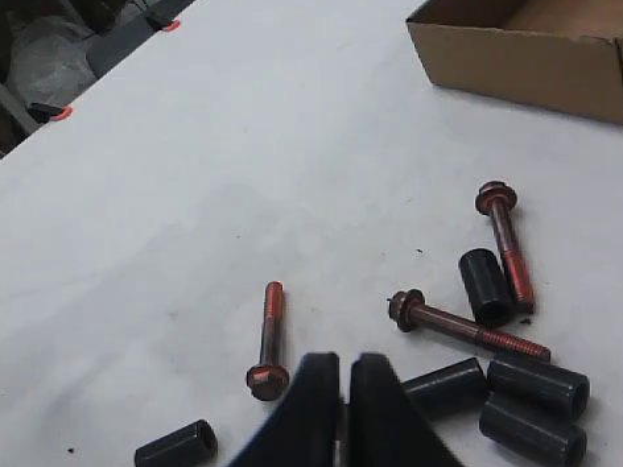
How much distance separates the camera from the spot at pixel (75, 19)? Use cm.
Depth: 254.7cm.
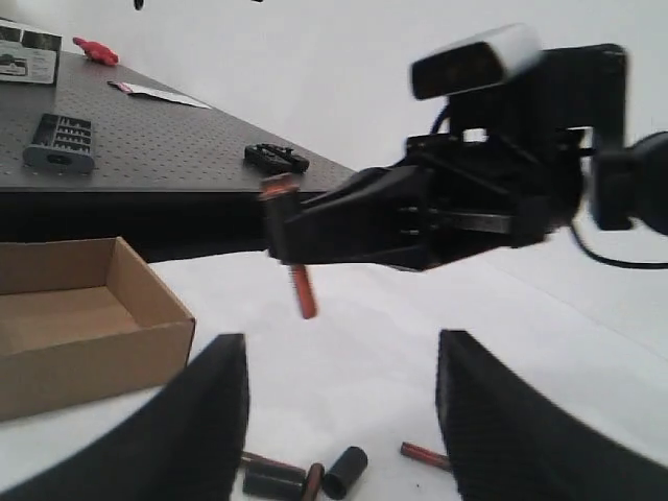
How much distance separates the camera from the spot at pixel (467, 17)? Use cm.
Depth: 84.3cm.
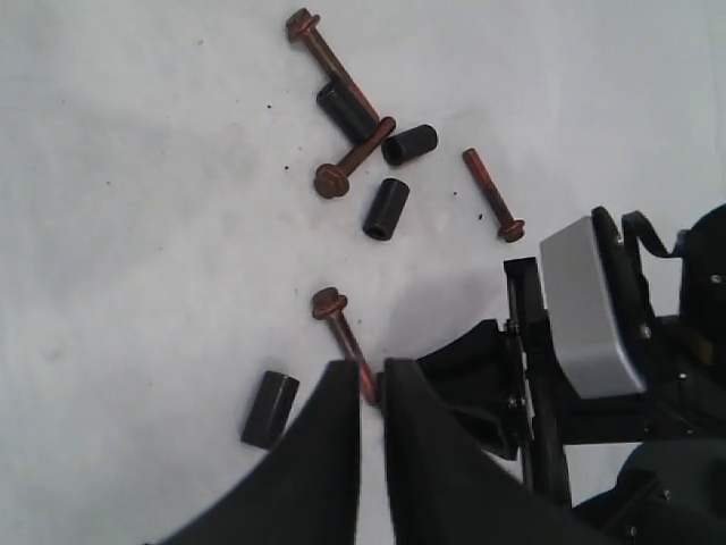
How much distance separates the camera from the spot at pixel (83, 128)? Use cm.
Depth: 23.2cm.
